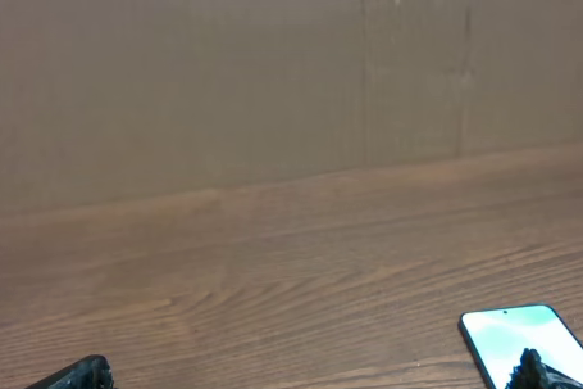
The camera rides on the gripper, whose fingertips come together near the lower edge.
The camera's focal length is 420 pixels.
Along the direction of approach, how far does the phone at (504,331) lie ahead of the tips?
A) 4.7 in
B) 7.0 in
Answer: B) 7.0 in
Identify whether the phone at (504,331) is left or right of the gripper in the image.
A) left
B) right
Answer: B) right
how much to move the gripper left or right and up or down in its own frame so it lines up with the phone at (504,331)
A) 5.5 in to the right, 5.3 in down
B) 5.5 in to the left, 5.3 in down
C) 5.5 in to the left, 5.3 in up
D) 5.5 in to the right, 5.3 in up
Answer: A) 5.5 in to the right, 5.3 in down
